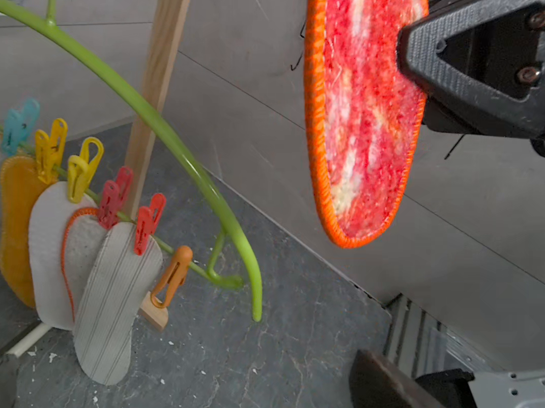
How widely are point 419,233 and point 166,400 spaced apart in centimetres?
54.2

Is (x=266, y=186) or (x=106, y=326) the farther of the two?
(x=266, y=186)

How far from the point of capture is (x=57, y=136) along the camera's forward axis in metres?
0.245

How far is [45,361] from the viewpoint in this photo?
0.371 metres

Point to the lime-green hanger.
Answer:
[122, 87]

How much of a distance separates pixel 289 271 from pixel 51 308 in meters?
0.443

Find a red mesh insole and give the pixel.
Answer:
(364,75)

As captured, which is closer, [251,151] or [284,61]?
[284,61]

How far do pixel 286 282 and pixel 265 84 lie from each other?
1.279 ft

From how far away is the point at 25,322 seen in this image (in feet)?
1.262

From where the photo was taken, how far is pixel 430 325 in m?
0.772

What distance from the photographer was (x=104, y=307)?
1.003ft

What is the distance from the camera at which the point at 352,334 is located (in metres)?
0.657

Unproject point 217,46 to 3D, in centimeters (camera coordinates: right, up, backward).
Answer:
(-12.8, 33.8, -76.0)

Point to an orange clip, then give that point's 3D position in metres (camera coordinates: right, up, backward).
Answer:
(172, 276), at (-0.079, -0.053, -0.260)

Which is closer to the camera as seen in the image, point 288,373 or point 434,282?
point 288,373

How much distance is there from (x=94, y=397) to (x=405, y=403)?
0.418 meters

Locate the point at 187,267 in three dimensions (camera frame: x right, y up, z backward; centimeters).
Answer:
(-6.7, -4.5, -25.8)

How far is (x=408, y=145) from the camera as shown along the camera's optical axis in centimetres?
16.6

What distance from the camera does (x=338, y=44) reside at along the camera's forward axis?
11.9cm
